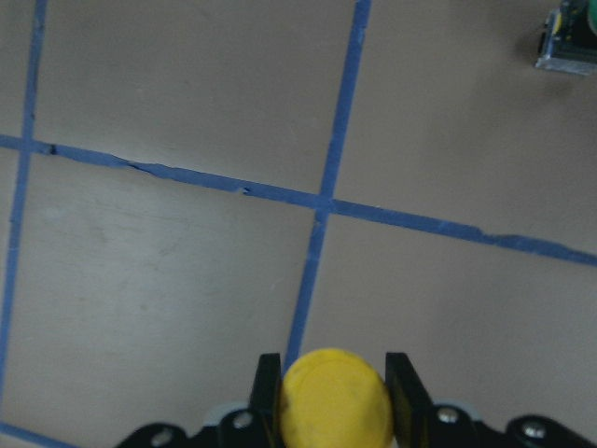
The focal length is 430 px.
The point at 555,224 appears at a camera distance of 27.9 centimeters.
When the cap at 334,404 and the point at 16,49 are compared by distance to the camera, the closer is the cap at 334,404.
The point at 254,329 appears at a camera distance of 32.1 centimeters.
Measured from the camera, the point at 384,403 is 14.6 centimeters away.
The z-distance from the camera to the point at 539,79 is 27.2 centimeters.
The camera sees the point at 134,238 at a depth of 33.0 centimeters.
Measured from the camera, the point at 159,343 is 33.5 centimeters away.
